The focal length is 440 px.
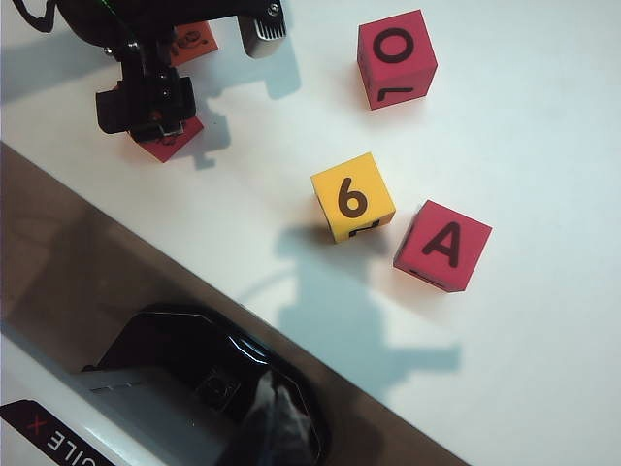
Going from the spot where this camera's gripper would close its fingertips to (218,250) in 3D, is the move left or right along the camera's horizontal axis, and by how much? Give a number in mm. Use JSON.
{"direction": "left", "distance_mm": 76}

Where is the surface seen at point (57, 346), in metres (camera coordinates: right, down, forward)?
(-0.669, 0.297, 1.149)

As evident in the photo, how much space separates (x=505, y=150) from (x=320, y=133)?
0.160 meters

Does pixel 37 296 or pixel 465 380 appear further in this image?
pixel 37 296

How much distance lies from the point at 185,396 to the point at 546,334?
0.753 m

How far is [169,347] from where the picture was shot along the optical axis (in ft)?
3.290

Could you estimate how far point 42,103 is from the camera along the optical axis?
1.373ft

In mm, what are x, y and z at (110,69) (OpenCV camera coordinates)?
(-195, -153, 419)

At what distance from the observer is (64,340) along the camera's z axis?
115.0cm

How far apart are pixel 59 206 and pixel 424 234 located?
1.174 meters

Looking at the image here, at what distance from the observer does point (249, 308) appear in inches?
14.74

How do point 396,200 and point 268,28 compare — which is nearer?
point 268,28

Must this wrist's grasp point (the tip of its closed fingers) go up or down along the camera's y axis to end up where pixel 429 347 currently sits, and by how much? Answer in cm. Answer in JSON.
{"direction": "down", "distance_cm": 5.7}

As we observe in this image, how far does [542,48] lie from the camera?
393 millimetres

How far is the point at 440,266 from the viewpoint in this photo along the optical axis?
31.9 cm

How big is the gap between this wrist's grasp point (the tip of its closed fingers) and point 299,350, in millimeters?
1030

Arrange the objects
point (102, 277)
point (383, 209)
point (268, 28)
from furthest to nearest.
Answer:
point (102, 277) → point (383, 209) → point (268, 28)

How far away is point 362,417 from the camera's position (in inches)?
42.44

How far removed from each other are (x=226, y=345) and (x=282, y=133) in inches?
29.01

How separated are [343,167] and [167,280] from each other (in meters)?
0.928

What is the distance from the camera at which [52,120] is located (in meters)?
0.415

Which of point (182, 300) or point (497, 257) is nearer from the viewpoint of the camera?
point (497, 257)

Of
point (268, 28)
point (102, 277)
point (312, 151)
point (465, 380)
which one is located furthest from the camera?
point (102, 277)

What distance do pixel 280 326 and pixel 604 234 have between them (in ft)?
0.911

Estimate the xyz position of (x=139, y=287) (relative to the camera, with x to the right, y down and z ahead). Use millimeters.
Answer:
(-461, 147, 1155)

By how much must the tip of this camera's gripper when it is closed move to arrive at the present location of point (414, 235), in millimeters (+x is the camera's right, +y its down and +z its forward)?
(81, -34, 227)

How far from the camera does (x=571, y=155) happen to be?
14.79 inches
